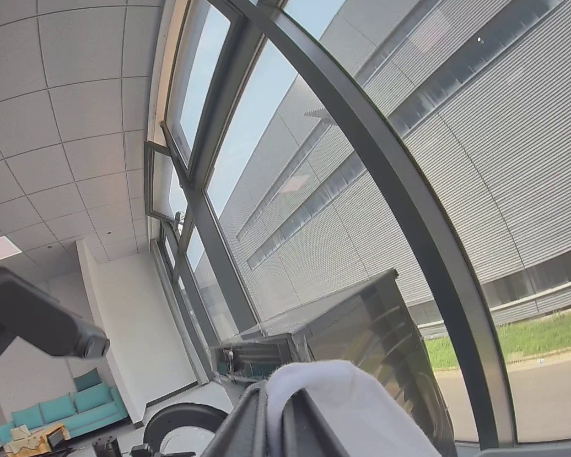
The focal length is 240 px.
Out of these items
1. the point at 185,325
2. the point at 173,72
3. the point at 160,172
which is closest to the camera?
the point at 173,72

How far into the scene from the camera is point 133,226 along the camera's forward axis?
11.324ft

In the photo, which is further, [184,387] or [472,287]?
[184,387]

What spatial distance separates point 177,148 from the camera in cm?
204.5

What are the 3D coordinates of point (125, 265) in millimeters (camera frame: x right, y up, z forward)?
(-3068, -659, 3944)

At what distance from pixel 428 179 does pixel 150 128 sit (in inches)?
94.81

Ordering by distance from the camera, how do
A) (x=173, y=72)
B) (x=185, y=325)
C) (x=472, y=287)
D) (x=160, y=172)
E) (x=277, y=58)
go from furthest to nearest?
(x=185, y=325) → (x=160, y=172) → (x=173, y=72) → (x=277, y=58) → (x=472, y=287)

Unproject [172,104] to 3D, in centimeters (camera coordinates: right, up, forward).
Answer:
(-103.1, 118.2, 197.0)

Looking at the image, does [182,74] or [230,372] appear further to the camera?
[182,74]

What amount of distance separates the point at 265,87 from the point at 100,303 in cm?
389.1

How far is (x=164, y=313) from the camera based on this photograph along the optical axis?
391.2 cm

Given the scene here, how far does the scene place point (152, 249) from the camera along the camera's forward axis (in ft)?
13.827

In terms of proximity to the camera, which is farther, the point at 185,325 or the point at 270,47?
the point at 185,325

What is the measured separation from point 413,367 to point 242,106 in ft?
4.796

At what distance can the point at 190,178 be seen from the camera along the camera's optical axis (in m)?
1.956

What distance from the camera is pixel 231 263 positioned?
5.855 ft

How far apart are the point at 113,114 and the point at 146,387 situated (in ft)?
13.358

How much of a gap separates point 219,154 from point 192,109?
0.609 meters

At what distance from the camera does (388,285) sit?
565 mm

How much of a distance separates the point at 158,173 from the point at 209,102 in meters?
1.609

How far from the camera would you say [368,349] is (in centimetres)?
44.4

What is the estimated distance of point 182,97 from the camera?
193.8 centimetres

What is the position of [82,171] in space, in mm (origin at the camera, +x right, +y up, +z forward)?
(-2179, 674, 2042)
